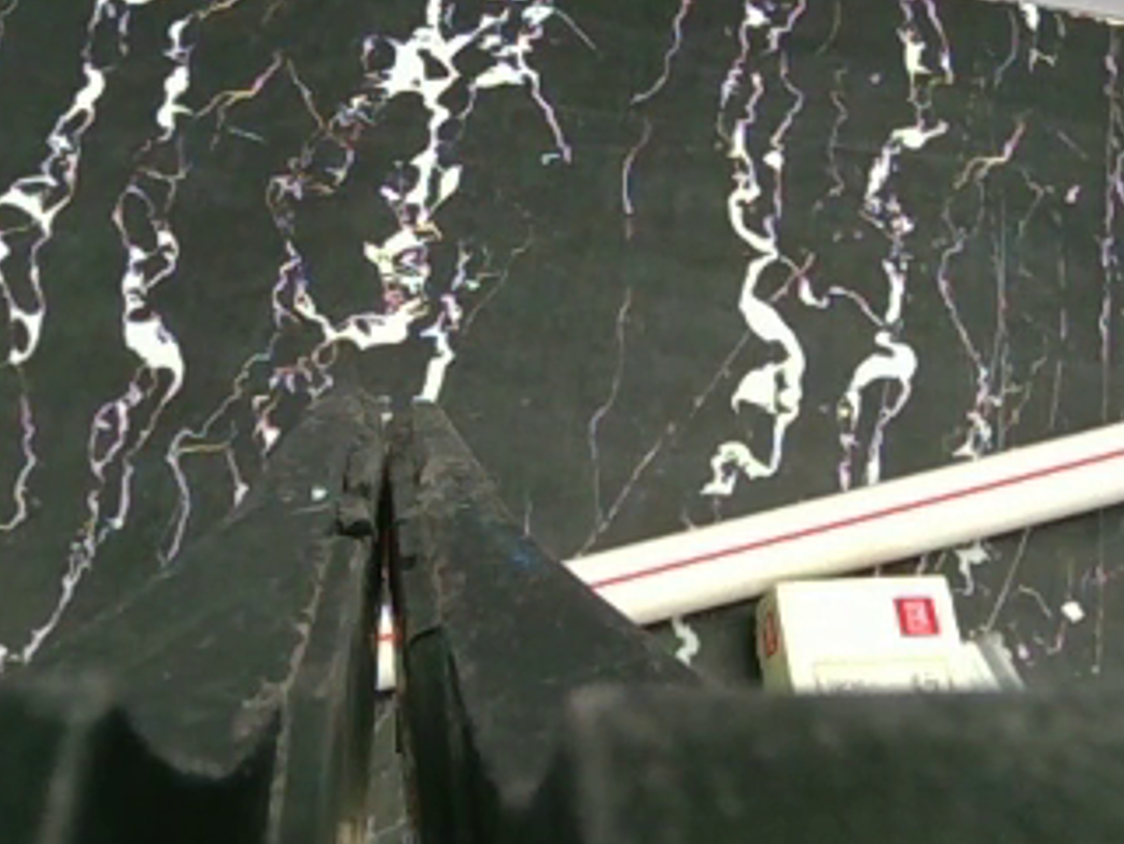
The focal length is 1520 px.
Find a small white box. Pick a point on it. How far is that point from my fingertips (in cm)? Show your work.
Where the fingertips would meet: pixel (378, 431), depth: about 14.9 cm
Small white box: pixel (859, 635), depth: about 45.0 cm
Ahead = object depth - fingertip depth = 45.0 - 14.9 = 30.1 cm
Right of the fingertips: about 13.9 cm
Down from the fingertips: about 9.7 cm
Straight-line distance = sqrt(ahead^2 + right^2 + down^2) = sqrt(30.1^2 + 13.9^2 + 9.7^2) = 34.5 cm
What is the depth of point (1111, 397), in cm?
53.2
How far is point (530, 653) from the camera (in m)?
0.08
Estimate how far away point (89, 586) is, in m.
0.50
